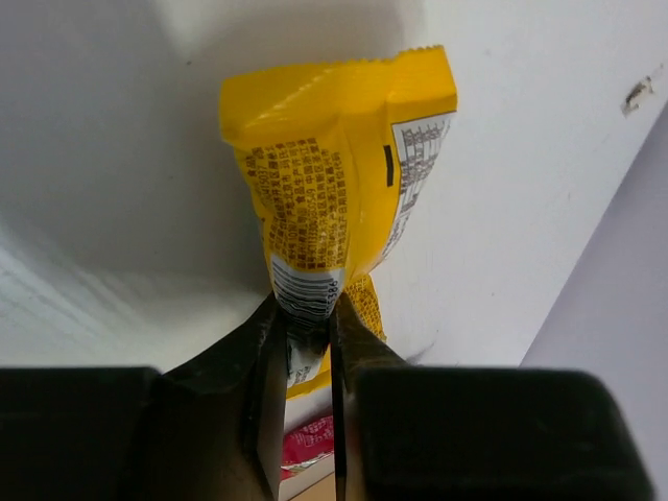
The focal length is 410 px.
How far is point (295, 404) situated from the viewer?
0.757 ft

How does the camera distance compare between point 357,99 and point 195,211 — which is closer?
point 357,99

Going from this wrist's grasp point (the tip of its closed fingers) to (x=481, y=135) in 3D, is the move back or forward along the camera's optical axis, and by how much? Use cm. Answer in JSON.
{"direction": "forward", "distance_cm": 2.0}

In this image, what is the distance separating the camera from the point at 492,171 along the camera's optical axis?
7.68 inches

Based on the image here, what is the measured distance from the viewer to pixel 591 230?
38.1 cm

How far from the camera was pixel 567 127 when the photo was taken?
21.3cm

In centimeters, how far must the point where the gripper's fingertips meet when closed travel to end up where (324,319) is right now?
2.8

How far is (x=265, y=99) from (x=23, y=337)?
86 millimetres

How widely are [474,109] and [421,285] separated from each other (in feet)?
0.342

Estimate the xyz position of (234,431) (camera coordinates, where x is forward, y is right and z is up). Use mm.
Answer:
(58, -13, -25)

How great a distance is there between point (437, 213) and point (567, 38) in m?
0.085

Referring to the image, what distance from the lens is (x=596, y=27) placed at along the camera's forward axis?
0.557ft

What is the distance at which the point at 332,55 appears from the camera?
0.105 m

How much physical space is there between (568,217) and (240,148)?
305 millimetres

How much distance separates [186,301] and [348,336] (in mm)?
59

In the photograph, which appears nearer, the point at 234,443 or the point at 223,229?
the point at 234,443

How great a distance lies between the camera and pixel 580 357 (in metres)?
0.544

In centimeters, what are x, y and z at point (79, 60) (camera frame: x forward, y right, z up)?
(7.5, -4.6, 3.6)

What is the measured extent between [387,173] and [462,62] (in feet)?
0.204

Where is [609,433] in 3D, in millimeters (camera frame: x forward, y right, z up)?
(31, 21, -14)

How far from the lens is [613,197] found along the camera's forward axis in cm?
36.7

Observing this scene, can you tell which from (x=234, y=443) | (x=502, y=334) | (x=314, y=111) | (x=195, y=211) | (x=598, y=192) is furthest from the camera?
(x=502, y=334)

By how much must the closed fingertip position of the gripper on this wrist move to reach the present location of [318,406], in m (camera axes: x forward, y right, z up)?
(0.104, 0.001, -0.077)

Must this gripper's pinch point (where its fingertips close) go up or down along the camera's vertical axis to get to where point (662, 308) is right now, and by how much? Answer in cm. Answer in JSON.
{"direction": "down", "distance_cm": 3.6}

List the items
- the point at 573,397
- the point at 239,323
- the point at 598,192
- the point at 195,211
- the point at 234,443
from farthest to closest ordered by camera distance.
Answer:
the point at 598,192 > the point at 239,323 > the point at 195,211 > the point at 234,443 > the point at 573,397

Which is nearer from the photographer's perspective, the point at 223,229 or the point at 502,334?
the point at 223,229

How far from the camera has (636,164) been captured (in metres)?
0.331
